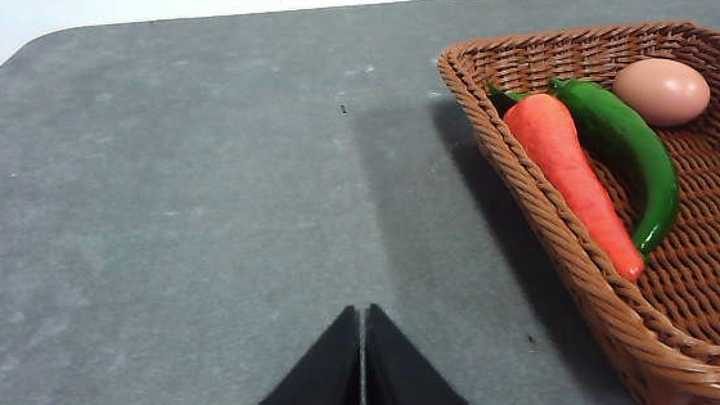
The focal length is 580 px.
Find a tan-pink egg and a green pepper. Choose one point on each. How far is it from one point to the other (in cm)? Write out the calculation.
Tan-pink egg: at (664, 89), depth ≈ 38.0 cm
Green pepper: at (615, 131), depth ≈ 34.7 cm
Difference in the image plane ≈ 5.4 cm
Depth difference = 38.0 − 34.7 = 3.3 cm
Straight-line distance = √(difference in the image plane² + depth difference²) = √(5.4² + 3.3²) = 6.3 cm
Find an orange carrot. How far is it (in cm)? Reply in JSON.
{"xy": [540, 121], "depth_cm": 33.8}
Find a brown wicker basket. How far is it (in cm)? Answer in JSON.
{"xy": [680, 378], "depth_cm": 17.7}
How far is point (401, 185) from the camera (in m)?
0.38
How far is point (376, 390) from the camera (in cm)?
10.1
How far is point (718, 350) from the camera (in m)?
0.18
